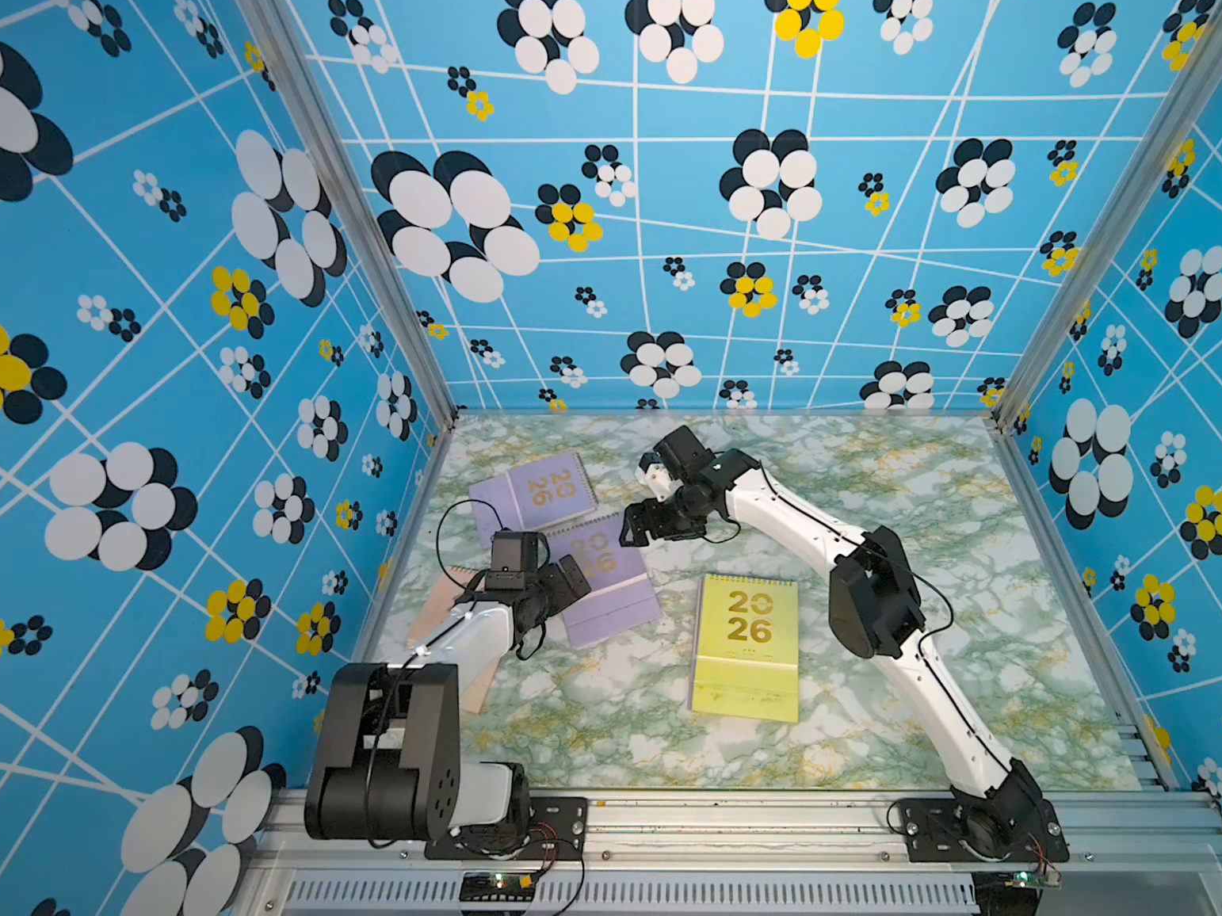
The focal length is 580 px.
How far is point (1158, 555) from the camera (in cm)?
87.2
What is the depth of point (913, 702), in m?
0.66
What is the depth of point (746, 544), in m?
1.03
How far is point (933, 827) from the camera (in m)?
0.75
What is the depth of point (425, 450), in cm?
119.9
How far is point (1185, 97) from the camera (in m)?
0.78
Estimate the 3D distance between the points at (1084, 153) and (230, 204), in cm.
115.8
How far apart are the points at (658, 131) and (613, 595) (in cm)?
71.5
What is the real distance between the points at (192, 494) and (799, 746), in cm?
81.1
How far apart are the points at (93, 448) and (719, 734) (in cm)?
77.1
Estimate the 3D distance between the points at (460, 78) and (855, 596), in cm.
84.5
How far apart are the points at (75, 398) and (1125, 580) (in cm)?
133.5
